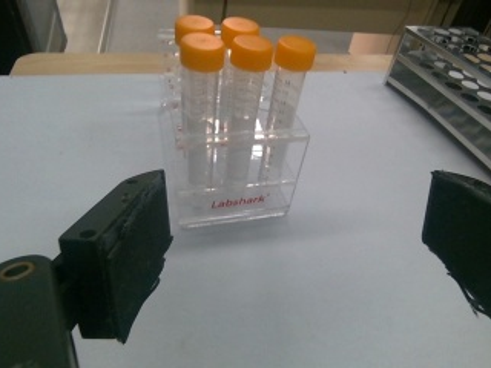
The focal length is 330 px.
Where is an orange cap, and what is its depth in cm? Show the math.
Pixel: (295, 48)
Opposite edges: (276, 48), (313, 57)
Size in the image = √((313 − 276)² + (57 − 48)²) = 38 px
Physical size ≈ 1.9 cm
Depth = focal length × physical size / size in the image = 330 × 1.9 / 38 = 16.5 cm
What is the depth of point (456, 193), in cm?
8.7
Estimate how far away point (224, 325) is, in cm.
18.2
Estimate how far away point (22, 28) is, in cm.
112.3
